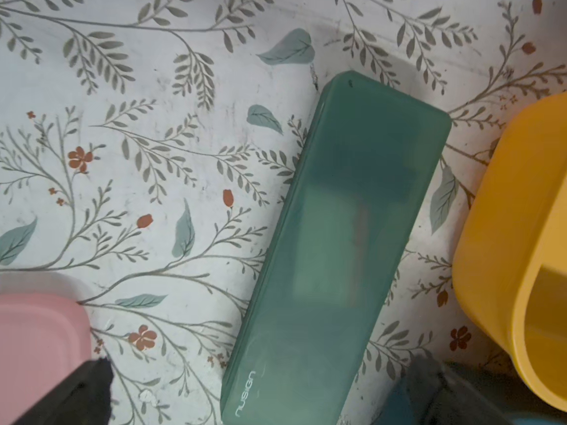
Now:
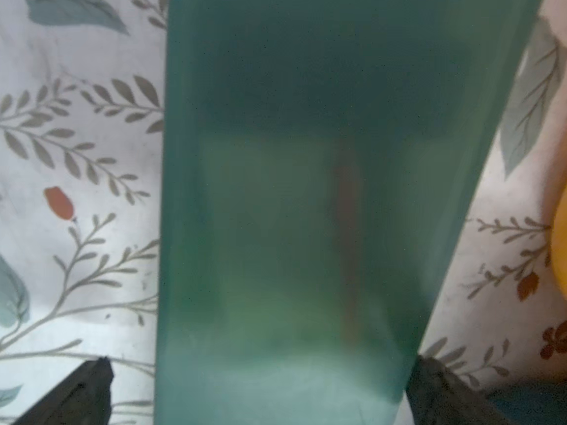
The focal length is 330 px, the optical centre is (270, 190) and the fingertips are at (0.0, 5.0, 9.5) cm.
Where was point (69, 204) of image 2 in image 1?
[231, 199]
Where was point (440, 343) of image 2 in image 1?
[395, 324]
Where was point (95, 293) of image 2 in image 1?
[226, 248]
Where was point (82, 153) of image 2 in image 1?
[246, 177]
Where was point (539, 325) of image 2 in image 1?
[448, 325]
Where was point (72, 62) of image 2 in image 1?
[257, 139]
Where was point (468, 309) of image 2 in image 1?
[411, 305]
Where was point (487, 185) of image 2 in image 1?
[423, 236]
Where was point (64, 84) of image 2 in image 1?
[250, 147]
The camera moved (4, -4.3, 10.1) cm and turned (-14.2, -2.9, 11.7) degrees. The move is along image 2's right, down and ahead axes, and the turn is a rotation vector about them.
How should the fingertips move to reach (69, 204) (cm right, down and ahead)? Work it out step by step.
Same point in image 1: (231, 199)
Lens distortion: small
Without the rotation = (231, 199) rotated by (14.2, 2.9, -11.7) degrees = (241, 123)
Disparity in x = 241 - 69 = 172 px
Pixels from centre = 241 - 270 = -29 px
Depth = (focal length · move right - pixels from centre · move ahead) / disparity = (330 · 4 - (-29) · 10.1) / 172 = (1320 - (-292.9)) / 172 = 1612.9 / 172 = 9.4 cm
Right of the camera = (x - centre x) · depth / focal length = (69 - 270) · 9.4 / 330 = -5.7 cm
Down from the camera = (y - centre y) · depth / focal length = (204 - 190) · 9.4 / 330 = 0.4 cm
Offset = (right, down, depth) - fingertips = (-5.7, 0.4, 9.4) - (0.0, 5.0, 9.5) = (-5.7, -4.6, -0.1) cm
Between the fingers? no
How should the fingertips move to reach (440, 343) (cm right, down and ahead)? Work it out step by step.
Same point in image 1: (395, 324)
Lens distortion: small
Without the rotation = (395, 324) rotated by (14.2, 2.9, -11.7) degrees = (423, 210)
Disparity in y = 210 - 343 = -133 px
Pixels from centre = 210 - 190 = 20 px
Depth = (focal length · move down - pixels from centre · move ahead) / disparity = (330 · (-4.3) - 20 · 10.1) / (-133) = (-1419 - 202) / (-133) = -1621 / (-133) = 12.2 cm
Right of the camera ≈ 6.4 cm
Down from the camera ≈ 5.3 cm
Offset = (right, down, depth) - fingertips = (6.4, 5.3, 12.2) - (0.0, 5.0, 9.5) = (6.4, 0.3, 2.7) cm
Between the fingers? no
